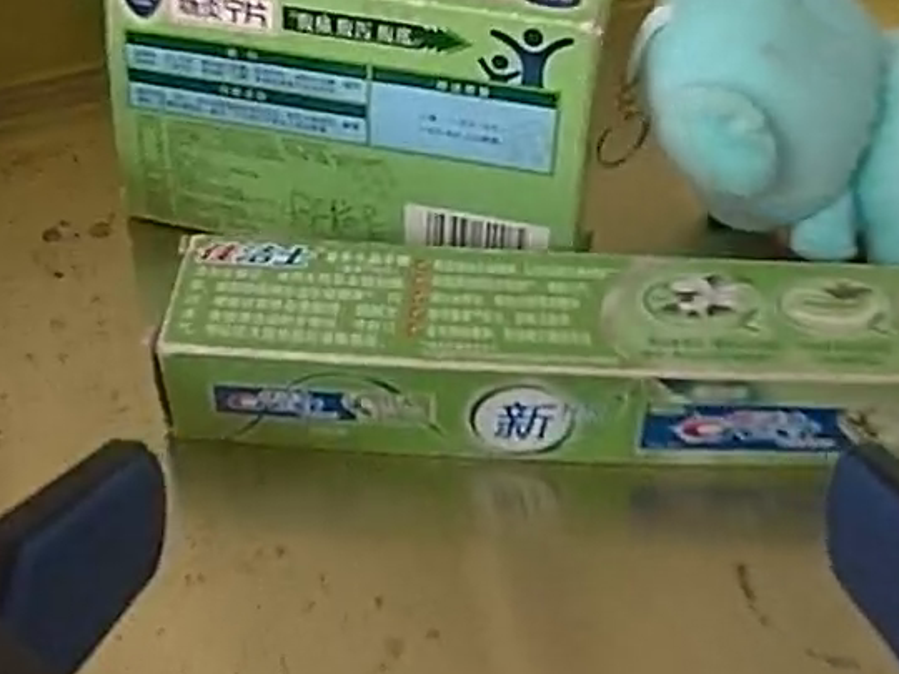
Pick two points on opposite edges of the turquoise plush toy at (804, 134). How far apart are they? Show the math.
Actual size ≈ 6.1 cm
Opposite edges: (764, 231), (860, 2)
Size in the image = √((860 - 764)² + (231 - 2)²) = 248 px
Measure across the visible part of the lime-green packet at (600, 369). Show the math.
Actual size ≈ 4.5 cm
Opposite edges: (597, 462), (605, 257)
Size in the image = √((605 - 597)² + (462 - 257)²) = 205 px
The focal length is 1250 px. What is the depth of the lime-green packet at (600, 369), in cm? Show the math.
Depth = focal length · actual size / size in the image = 1250 · 4.5 / 205 = 27.4 cm
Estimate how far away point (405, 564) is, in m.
0.242
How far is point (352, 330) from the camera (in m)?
0.256
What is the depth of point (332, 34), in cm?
27.9
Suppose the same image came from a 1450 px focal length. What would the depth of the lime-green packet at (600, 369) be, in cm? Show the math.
Depth = focal length · actual size / size in the image = 1450 · 4.5 / 205 = 31.8 cm
